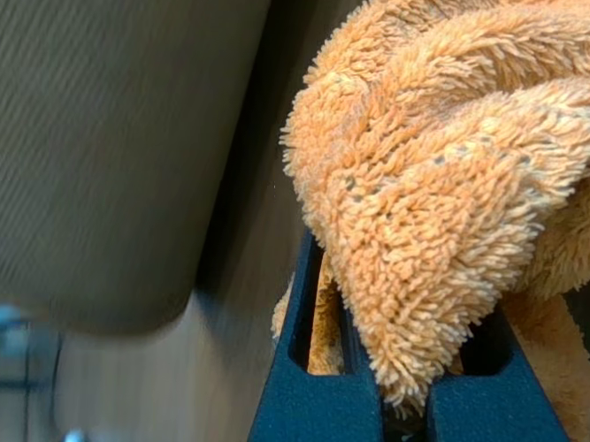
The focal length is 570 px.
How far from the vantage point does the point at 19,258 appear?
31.4cm

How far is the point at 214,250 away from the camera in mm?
402

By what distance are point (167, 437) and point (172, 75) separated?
373 millimetres

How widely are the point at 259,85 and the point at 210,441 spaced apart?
10.15 inches

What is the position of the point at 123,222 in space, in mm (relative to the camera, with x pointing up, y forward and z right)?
(-1, 301, -88)

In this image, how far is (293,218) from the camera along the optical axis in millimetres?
302

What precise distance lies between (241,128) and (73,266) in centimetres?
12.4

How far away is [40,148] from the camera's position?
0.272 meters

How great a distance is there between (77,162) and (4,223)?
0.059 m

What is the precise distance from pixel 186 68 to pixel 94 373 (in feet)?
2.303

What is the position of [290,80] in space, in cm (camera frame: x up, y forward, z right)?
(7.3, 29.8, -0.2)

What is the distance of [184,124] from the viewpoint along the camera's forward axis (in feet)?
0.919

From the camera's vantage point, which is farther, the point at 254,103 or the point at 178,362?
the point at 178,362

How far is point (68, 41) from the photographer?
0.241 metres

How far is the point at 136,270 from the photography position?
1.070ft

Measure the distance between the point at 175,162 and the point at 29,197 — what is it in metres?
0.072

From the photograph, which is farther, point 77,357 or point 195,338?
point 77,357

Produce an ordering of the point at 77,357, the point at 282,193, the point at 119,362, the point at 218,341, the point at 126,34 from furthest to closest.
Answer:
1. the point at 77,357
2. the point at 119,362
3. the point at 218,341
4. the point at 282,193
5. the point at 126,34

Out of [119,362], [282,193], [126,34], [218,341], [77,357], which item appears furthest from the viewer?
[77,357]

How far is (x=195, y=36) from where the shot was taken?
0.254m

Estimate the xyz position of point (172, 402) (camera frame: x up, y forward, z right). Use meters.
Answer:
(-0.159, 0.511, -0.106)

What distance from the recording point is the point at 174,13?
242mm

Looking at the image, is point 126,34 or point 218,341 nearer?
point 126,34
